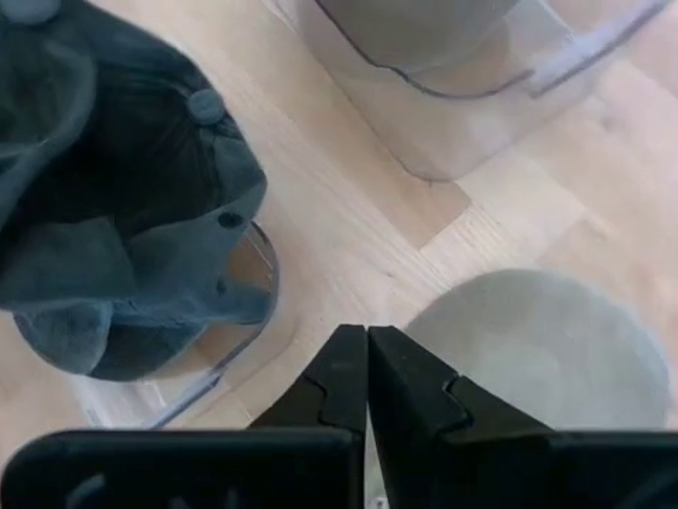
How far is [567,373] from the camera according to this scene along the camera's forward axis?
8.48 inches

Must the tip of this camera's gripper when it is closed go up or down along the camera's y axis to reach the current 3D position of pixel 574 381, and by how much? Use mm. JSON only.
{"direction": "down", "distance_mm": 39}

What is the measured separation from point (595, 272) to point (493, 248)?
0.193 ft

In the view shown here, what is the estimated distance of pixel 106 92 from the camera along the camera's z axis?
0.176 m

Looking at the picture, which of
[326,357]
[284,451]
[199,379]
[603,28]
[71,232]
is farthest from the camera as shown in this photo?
[603,28]

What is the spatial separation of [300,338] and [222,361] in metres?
0.050

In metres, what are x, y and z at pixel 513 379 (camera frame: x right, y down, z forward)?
(0.082, 0.059, 0.218)

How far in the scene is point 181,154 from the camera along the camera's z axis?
195 mm

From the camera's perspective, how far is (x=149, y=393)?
10.94 inches

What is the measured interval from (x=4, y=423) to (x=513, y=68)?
1.338 feet

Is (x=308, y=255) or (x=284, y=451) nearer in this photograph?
(x=284, y=451)

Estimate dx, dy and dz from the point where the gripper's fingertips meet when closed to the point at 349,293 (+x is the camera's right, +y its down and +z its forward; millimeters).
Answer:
(-1, 5, 174)

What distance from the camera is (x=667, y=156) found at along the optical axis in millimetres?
287

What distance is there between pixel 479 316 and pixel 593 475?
21.4 centimetres

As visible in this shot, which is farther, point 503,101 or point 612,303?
point 503,101

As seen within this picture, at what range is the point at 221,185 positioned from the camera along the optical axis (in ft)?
0.631

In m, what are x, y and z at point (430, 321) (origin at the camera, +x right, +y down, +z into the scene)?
(0.052, 0.038, 0.264)

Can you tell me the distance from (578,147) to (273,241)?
20.3 centimetres

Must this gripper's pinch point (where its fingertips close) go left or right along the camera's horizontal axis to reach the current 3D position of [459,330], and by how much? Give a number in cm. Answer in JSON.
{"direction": "right", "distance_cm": 5.7}

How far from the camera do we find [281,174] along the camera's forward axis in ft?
1.018

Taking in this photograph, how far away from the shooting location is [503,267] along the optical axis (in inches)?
10.94

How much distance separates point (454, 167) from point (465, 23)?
10.5 centimetres

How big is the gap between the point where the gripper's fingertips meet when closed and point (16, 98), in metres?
0.151

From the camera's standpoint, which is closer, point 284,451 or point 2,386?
point 284,451

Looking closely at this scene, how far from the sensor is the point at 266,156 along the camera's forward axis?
31.5cm

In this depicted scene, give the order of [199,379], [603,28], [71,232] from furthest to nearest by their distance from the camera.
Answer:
[603,28], [199,379], [71,232]

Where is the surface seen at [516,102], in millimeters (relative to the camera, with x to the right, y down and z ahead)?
(117, -101, 307)
